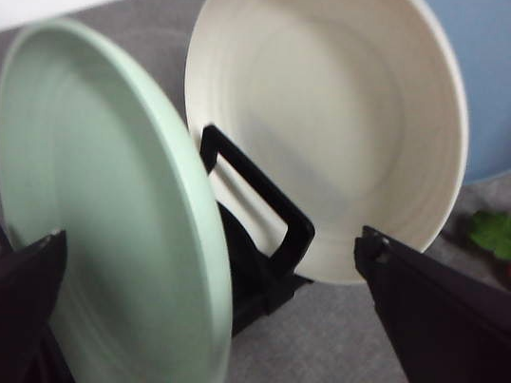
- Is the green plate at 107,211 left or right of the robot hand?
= left
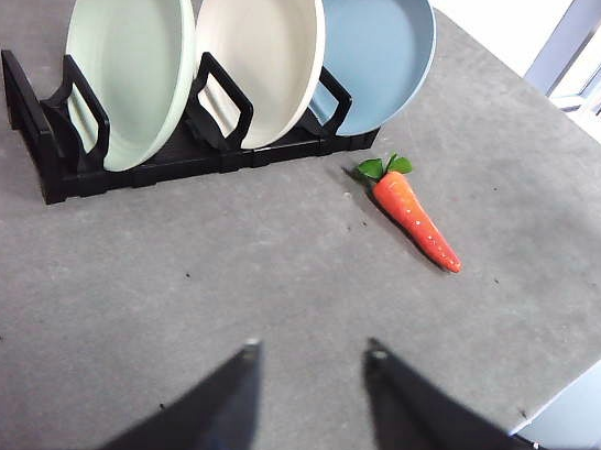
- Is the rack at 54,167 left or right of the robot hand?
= left
